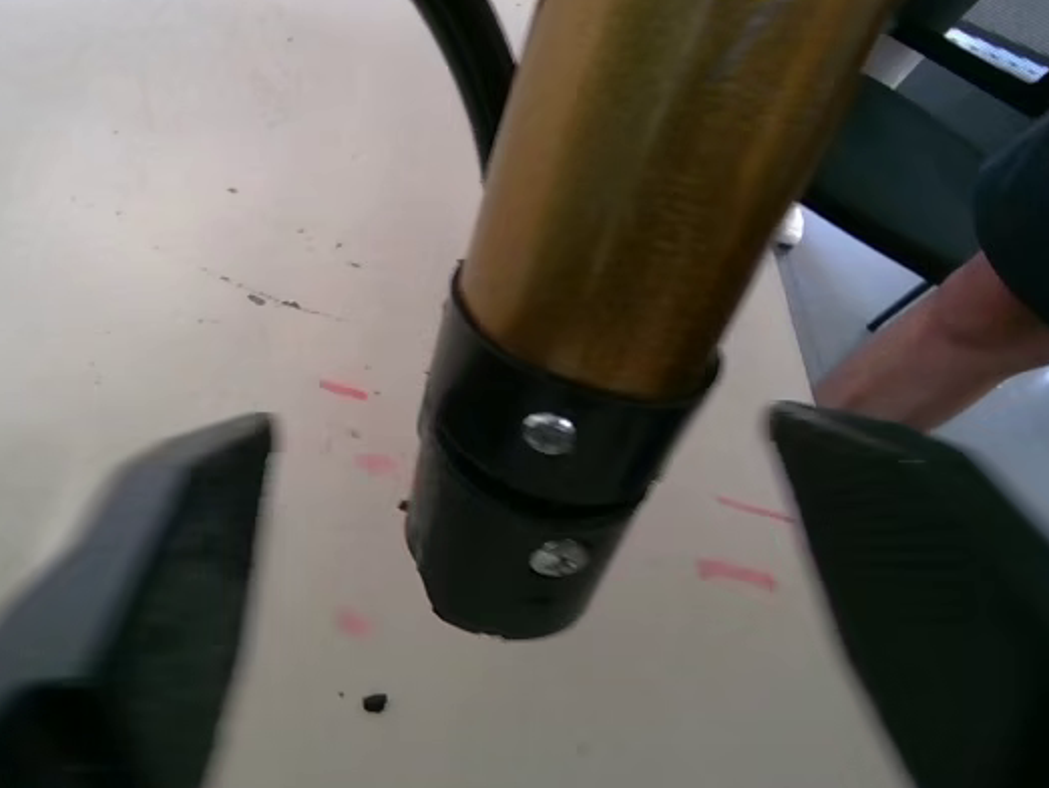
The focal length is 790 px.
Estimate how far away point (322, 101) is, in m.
0.24
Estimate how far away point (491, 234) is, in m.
0.08
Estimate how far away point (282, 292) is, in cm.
18.7
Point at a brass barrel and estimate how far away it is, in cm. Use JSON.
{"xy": [714, 9], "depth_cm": 6.6}
